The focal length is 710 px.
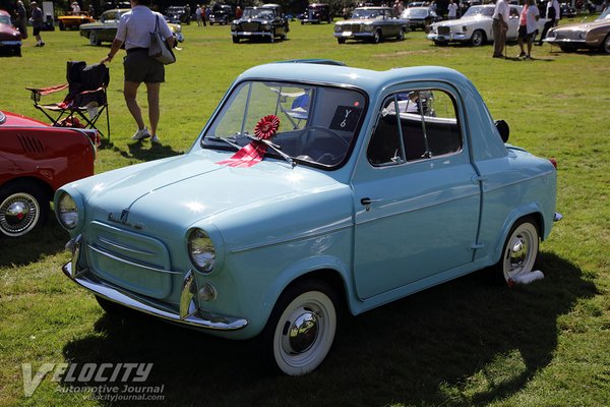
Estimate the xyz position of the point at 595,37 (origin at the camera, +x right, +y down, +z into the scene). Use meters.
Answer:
(9.46, -5.42, 23.00)

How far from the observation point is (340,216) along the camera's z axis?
404 centimetres

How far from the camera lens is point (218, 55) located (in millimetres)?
25891

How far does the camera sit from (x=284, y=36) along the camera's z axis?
3478cm

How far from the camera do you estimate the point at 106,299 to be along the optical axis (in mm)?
4219

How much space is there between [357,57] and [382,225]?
20.3 m

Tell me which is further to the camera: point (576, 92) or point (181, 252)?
point (576, 92)

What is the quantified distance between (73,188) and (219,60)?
19836 mm

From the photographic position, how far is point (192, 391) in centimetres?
387

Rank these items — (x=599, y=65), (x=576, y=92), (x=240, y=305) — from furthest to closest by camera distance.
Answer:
(x=599, y=65) → (x=576, y=92) → (x=240, y=305)

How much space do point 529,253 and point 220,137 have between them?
2626 millimetres

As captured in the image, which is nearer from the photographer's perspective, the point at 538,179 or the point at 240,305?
the point at 240,305

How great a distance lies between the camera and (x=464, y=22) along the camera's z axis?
26609 millimetres

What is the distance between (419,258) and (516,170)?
122cm

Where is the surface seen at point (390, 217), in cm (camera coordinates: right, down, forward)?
(53, 8, 432)

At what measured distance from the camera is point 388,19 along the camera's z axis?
3111 centimetres

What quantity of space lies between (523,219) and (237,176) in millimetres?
2345

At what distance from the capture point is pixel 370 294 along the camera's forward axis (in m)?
4.34

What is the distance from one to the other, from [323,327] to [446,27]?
24570mm

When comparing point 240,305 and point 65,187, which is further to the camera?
point 65,187

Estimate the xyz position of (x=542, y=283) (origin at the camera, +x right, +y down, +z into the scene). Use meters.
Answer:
(1.86, 0.63, 5.53)

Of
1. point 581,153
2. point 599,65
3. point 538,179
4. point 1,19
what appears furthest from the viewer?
point 1,19

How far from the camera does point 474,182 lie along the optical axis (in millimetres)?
4863
